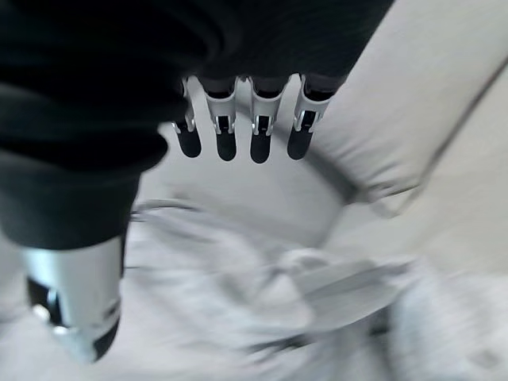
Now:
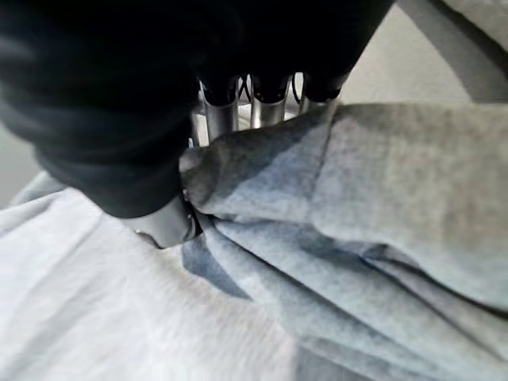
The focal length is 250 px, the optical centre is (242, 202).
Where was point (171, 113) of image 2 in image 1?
on the gripper
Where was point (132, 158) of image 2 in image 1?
on the gripper
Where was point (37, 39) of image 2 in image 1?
on the gripper
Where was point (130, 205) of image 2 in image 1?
on the gripper
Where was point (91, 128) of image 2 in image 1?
on the gripper
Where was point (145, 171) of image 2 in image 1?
on the gripper
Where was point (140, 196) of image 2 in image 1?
on the gripper
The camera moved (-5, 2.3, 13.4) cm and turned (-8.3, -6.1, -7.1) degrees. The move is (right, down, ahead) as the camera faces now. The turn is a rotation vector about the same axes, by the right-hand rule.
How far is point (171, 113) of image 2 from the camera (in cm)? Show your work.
In image 1: it moves with the camera, so can't triangulate
Estimated depth: about 5.8 cm
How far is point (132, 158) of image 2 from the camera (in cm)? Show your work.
In image 1: it moves with the camera, so can't triangulate
Estimated depth: about 6.2 cm
